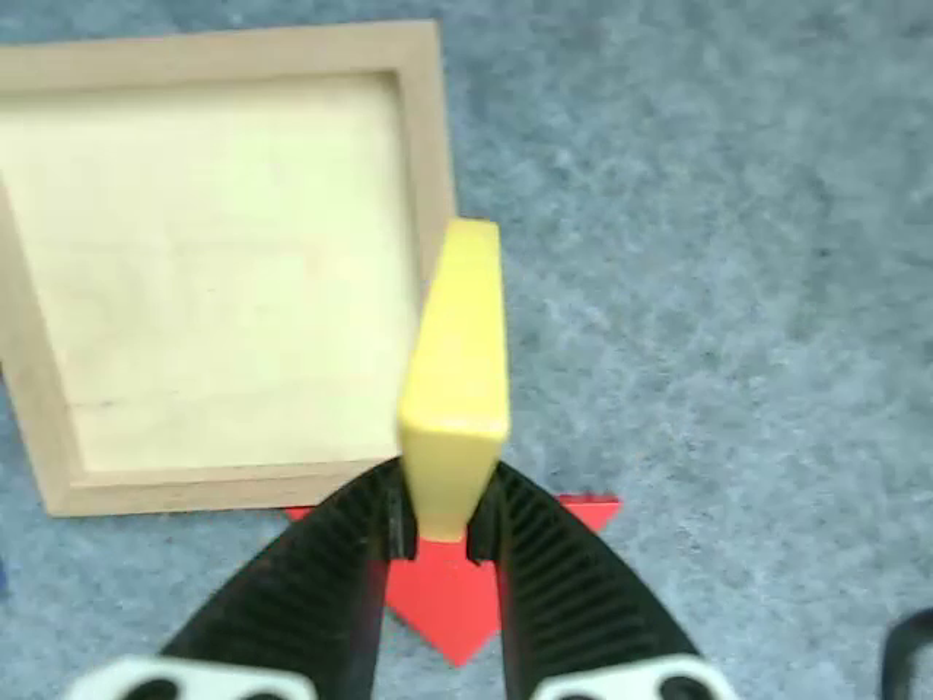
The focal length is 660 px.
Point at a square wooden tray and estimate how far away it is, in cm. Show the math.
Position in the image: (228, 203)
Edges: (214, 34), (238, 506)
Apparent span = sqrt((238 - 214)**2 + (506 - 34)**2) = 473 px
True span ~ 12.3 cm
Depth = focal length * true span / apparent span = 660 * 12.3 / 473 = 17.2 cm
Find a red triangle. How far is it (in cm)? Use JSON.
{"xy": [442, 594], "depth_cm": 19.3}
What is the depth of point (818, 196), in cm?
17.0
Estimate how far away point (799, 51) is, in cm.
16.0
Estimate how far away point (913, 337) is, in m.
0.182
